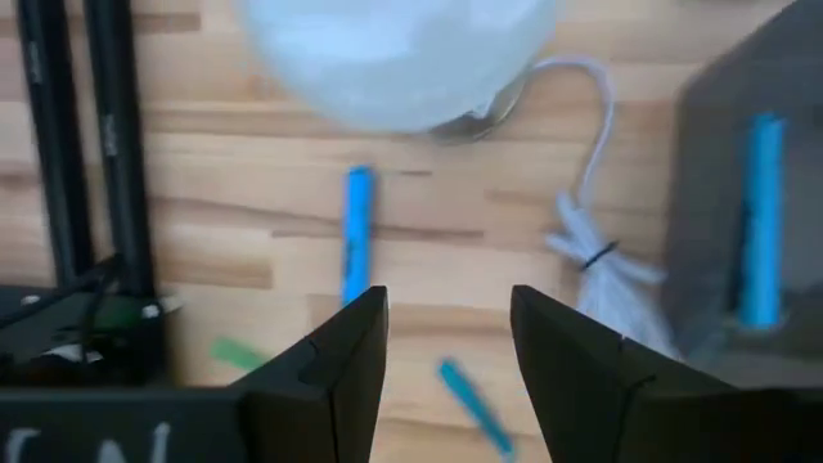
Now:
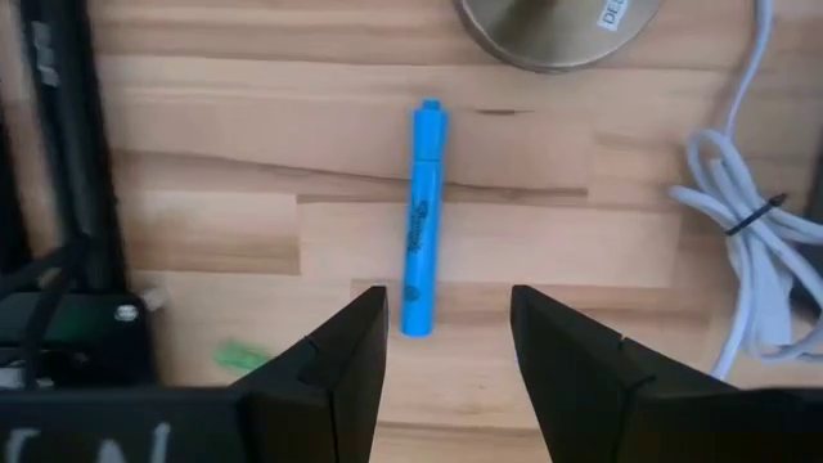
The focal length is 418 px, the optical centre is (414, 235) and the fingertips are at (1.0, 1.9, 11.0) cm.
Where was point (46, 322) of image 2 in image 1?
[95, 314]
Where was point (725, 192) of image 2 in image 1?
[581, 238]
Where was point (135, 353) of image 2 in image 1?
[155, 342]
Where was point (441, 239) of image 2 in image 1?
[372, 267]
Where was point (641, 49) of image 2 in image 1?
[516, 125]
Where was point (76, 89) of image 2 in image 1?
[128, 154]
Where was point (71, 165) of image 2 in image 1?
[121, 205]
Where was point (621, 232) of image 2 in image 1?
[509, 266]
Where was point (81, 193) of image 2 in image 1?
[127, 224]
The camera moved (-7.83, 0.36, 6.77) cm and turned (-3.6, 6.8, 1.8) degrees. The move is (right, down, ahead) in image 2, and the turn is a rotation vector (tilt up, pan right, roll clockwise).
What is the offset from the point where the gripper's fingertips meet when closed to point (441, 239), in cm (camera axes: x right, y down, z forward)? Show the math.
In image 1: (372, 267)
Lens distortion: small
Corrected for the turn = (372, 267) rotated by (3.6, -6.8, -1.8) degrees = (322, 243)
Shift in x = 322 - 441 = -119 px
Pixels from centre = 322 - 414 = -92 px
Depth = (focal length * move right - pixels from centre * move ahead) / shift = (418 * (-7.83) - (-92) * 6.77) / (-119) = (-3272.94 - (-622.84)) / (-119) = -2650.1 / (-119) = 22.3 cm
Right of the camera = (x - centre x) * depth / focal length = (441 - 414) * 22.3 / 418 = 1.4 cm
Down from the camera = (y - centre y) * depth / focal length = (239 - 235) * 22.3 / 418 = 0.2 cm
From the fingertips = (right, down, depth) - fingertips = (1.4, 0.2, 22.3) - (1.0, 1.9, 11.0) = (0.4, -1.7, 11.3) cm
Between the fingers? no
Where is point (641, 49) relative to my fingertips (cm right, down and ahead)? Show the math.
In image 1: (516, 125)
Lens distortion: small
Corrected for the turn = (516, 125) rotated by (3.6, -6.8, -1.8) degrees = (462, 97)
Shift in x = 462 - 641 = -179 px
Pixels from centre = 462 - 414 = 48 px
Depth = (focal length * move right - pixels from centre * move ahead) / shift = (418 * (-7.83) - 48 * 6.77) / (-179) = (-3272.94 - 324.96) / (-179) = -3597.9 / (-179) = 20.1 cm
Right of the camera = (x - centre x) * depth / focal length = (641 - 414) * 20.1 / 418 = 10.9 cm
Down from the camera = (y - centre y) * depth / focal length = (49 - 235) * 20.1 / 418 = -8.9 cm
From the fingertips = (right, down, depth) - fingertips = (10.9, -8.9, 20.1) - (1.0, 1.9, 11.0) = (9.9, -10.8, 9.1) cm
Between the fingers? no
